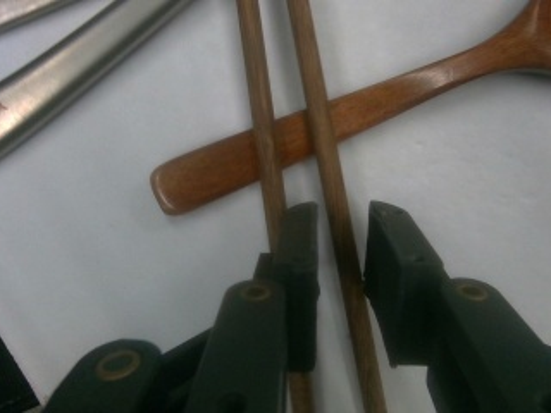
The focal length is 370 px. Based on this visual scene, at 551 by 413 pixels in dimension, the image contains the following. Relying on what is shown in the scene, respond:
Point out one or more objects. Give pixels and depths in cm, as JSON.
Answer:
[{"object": "wooden spoon", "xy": [426, 78], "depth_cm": 10.2}]

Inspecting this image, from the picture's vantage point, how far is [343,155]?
0.374 ft

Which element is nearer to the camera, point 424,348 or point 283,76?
point 424,348

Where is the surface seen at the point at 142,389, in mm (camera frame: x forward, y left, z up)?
(54, 19, -26)

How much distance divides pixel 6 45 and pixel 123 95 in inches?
1.40

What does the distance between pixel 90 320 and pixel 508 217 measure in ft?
0.448

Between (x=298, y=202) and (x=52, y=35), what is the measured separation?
87mm

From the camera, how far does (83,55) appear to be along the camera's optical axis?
11.1 centimetres

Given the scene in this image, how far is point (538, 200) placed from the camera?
113mm

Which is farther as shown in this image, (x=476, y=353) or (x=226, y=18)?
(x=226, y=18)

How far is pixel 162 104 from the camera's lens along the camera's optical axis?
11.5 cm

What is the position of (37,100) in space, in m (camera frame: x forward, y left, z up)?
(0.112, 0.068, 0.030)

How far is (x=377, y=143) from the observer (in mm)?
114

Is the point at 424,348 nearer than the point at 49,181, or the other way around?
the point at 424,348

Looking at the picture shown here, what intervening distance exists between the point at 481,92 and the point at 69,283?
141mm

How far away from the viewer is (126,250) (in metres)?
0.119

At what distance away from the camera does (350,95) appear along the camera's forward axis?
0.107 m

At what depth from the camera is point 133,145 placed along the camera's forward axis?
117mm
